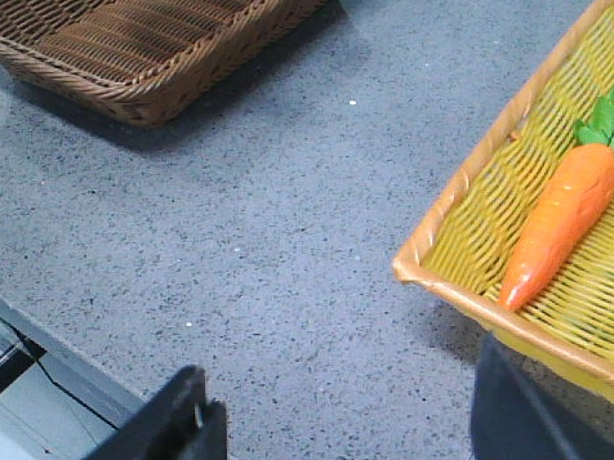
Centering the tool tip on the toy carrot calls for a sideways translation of 144 millimetres right.
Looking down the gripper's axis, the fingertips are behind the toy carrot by 274 millimetres.
